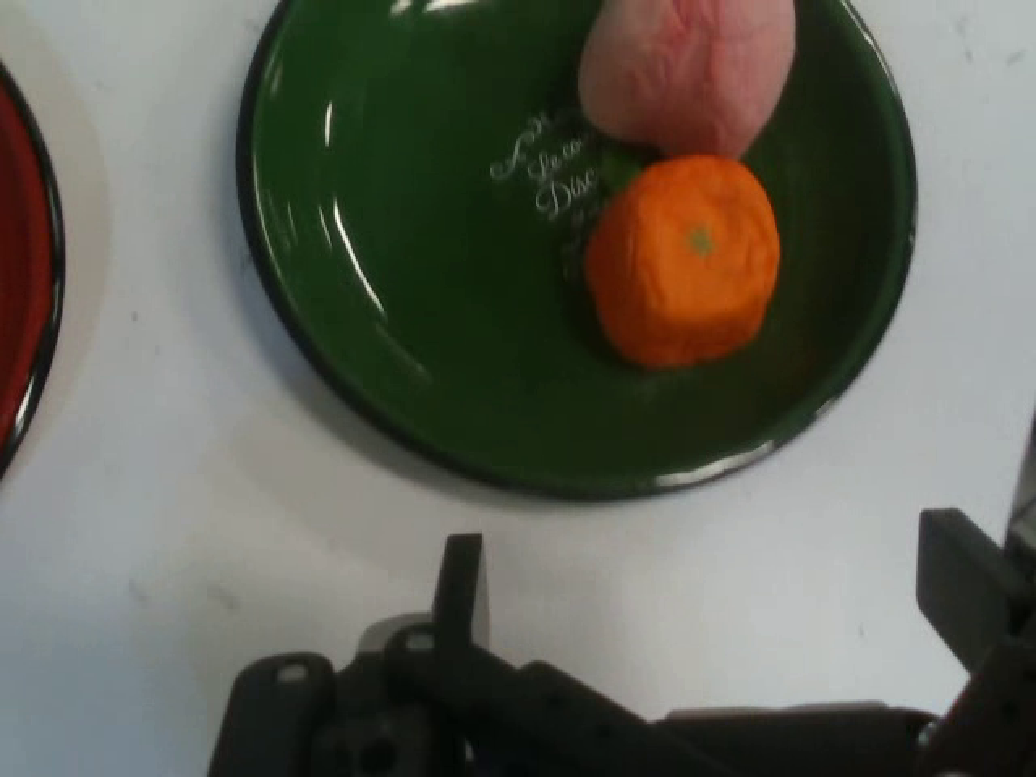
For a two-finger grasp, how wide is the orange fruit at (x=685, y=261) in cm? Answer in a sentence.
The orange fruit at (x=685, y=261) measures 6.3 cm across.
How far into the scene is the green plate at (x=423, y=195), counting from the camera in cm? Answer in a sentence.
Looking through the camera, the green plate at (x=423, y=195) is about 34.3 cm away.
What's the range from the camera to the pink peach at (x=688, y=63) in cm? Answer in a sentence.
The camera's distance to the pink peach at (x=688, y=63) comes out to 30.6 cm.
